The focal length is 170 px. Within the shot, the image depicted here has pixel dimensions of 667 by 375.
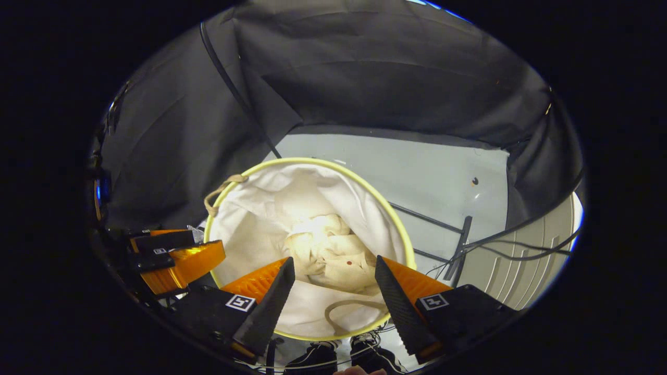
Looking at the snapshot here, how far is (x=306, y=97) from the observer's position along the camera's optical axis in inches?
29.50

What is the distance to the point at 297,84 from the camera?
26.51 inches

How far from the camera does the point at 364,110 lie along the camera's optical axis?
76.4cm

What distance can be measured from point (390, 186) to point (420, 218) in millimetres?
209

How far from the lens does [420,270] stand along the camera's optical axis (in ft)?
1.675

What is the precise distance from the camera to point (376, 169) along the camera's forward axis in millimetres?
762

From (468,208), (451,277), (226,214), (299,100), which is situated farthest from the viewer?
(299,100)

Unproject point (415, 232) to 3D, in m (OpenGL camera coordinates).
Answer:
(0.319, -0.184, -0.590)

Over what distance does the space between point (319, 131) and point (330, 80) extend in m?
0.370

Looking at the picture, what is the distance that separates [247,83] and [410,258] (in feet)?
3.559

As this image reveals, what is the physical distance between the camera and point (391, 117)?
2.504 feet

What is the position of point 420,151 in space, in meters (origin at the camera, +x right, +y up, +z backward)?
(0.444, 0.233, -0.763)

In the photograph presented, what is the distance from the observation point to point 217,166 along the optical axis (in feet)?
2.310

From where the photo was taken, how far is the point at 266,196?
0.338m

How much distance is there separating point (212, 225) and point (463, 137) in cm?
118.2

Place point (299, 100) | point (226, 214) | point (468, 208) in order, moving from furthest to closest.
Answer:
point (299, 100)
point (468, 208)
point (226, 214)

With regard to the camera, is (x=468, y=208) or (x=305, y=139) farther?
(x=305, y=139)

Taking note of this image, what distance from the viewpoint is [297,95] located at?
0.742 metres

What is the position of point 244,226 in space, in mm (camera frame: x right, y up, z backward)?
(-203, -89, -326)

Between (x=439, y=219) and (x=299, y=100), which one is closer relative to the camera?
(x=439, y=219)

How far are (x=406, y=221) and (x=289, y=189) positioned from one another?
492 millimetres

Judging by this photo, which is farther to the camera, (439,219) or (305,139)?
(305,139)

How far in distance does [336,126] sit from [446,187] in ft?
2.345
